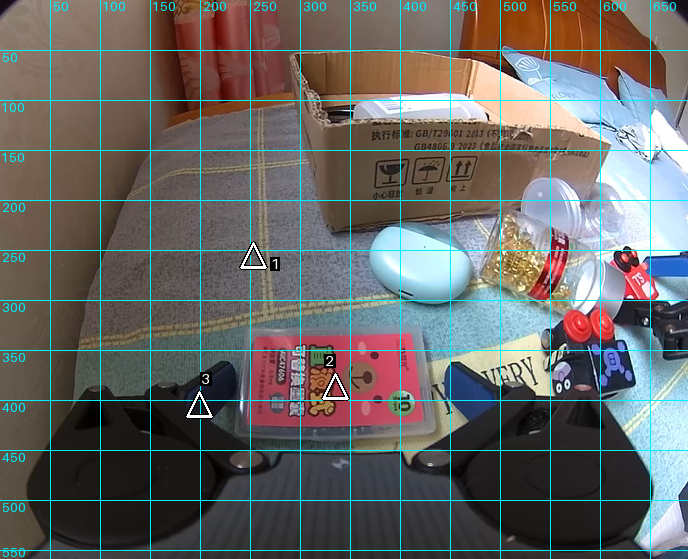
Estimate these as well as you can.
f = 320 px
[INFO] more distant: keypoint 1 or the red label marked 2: keypoint 1
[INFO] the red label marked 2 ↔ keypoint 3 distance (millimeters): 60
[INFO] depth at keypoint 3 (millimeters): 101
